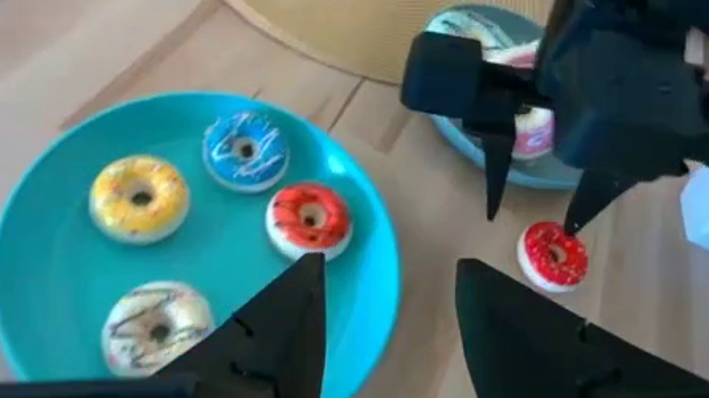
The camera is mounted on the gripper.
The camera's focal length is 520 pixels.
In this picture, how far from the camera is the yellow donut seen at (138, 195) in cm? Roughly 27.8cm.
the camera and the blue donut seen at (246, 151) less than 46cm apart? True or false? True.
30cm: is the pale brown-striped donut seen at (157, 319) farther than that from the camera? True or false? False.
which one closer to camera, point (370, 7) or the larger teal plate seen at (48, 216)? The larger teal plate seen at (48, 216).
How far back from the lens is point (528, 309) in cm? Roughly 8.1cm.
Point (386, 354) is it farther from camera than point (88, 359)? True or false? True.
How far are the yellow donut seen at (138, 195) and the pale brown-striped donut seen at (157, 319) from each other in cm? Roughly 6.9cm.
